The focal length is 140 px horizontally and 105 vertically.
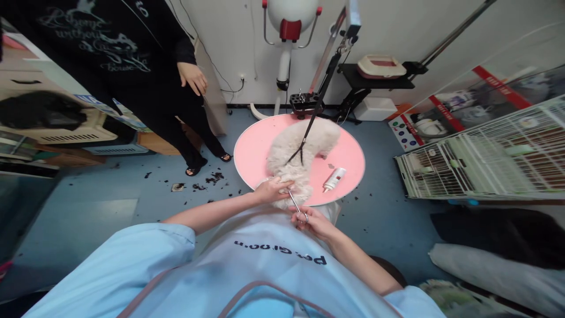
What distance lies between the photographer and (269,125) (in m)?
0.84

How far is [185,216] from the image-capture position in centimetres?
30.3

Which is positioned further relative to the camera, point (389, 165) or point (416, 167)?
point (389, 165)

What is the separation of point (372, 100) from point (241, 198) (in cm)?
226.7

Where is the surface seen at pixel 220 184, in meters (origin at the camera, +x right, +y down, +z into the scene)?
(-0.637, 0.341, 1.516)

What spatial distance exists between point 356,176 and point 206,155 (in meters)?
1.58

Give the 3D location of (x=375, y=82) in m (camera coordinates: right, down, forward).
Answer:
(0.906, -0.977, 1.292)

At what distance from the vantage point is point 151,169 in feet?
5.19

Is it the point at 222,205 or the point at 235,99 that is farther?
the point at 235,99

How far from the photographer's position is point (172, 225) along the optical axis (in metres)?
0.27

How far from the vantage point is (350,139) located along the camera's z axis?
0.83m

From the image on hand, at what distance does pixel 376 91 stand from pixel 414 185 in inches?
61.73

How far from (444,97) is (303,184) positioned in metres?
2.25

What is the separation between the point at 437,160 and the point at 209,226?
2.24 metres

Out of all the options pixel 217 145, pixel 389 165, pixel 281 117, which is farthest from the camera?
pixel 389 165

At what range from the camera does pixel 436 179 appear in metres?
1.77

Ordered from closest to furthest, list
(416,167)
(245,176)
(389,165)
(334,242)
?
(334,242) → (245,176) → (416,167) → (389,165)

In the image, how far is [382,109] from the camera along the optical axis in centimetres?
186.4

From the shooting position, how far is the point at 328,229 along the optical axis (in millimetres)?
326

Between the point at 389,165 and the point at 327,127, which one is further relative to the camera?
the point at 389,165

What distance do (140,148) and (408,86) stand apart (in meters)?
2.75

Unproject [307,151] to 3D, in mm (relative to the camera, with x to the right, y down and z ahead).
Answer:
(101, -47, 481)

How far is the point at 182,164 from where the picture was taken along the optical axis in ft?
5.30
